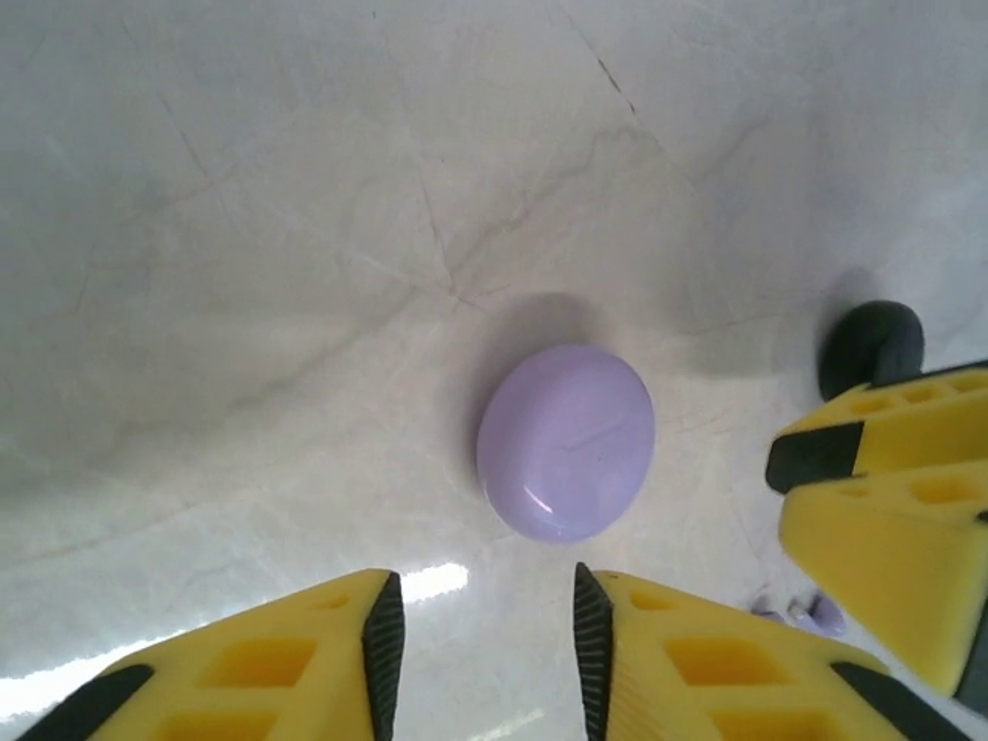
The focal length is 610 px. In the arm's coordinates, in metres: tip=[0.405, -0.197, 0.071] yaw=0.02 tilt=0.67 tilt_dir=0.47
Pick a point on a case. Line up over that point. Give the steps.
Case: at (567, 443)
Where the gripper would land: (356, 499)
Gap right in the picture ≈ 0.042 m
Gap up in the picture ≈ 0.011 m
Picture right, in the arm's axes = (cos(yaw), sin(yaw)) = (cos(0.02), sin(0.02)) = (1.000, 0.020)
Picture up, in the arm's axes = (-sin(yaw), cos(yaw)) = (-0.020, 1.000)
Move = gap right · picture right + gap up · picture up = 0.042 · (1.000, 0.020) + 0.011 · (-0.020, 1.000) = (0.042, 0.012) m
Goal = tip + move = (0.405, -0.197) + (0.042, 0.012) = (0.447, -0.185) m
Distance to move = √(0.042² + 0.012²) = 0.044 m
Lined up already (within 0.02 m)? 0.044 ≥ 0.02, so no
